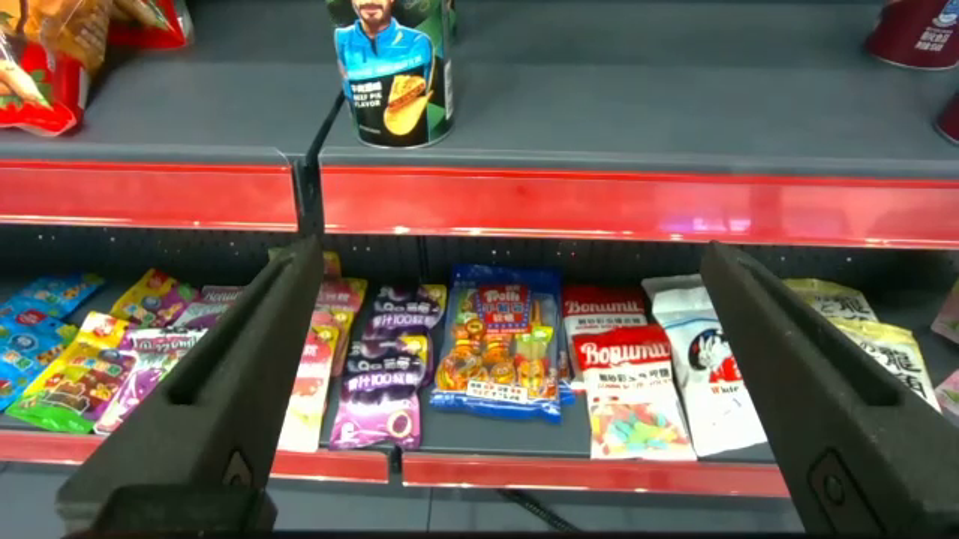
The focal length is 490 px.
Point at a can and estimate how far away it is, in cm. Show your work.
Position in the image: (391, 35)
Opposite edges: (340, 74), (450, 72)
Apparent span = sqrt((450 - 340)^2 + (74 - 72)^2) = 110 px
Real span: about 6.1 cm
Distance = focal length * real span / apparent span = 490 * 6.1 / 110 = 27.2 cm
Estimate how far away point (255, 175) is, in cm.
29.5
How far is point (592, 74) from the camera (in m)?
0.371
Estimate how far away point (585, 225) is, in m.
0.288
